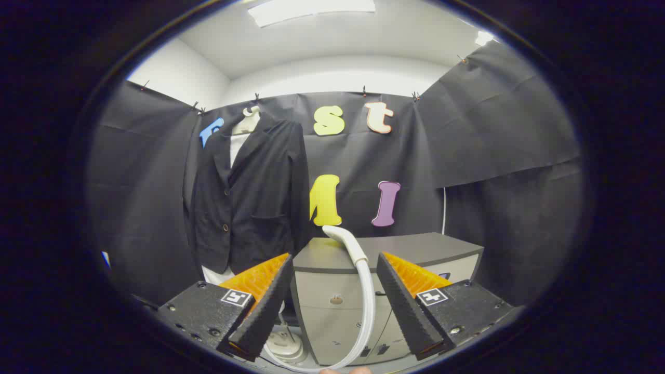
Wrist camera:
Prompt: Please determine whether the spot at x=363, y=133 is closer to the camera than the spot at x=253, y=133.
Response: No.

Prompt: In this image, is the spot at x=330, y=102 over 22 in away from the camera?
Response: Yes.

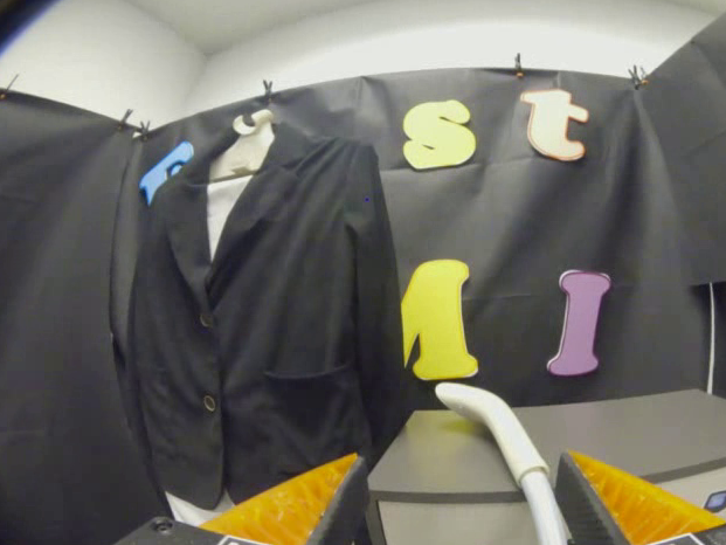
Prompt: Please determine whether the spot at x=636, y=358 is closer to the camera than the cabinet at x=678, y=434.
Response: No.

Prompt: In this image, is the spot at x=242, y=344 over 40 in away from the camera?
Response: No.

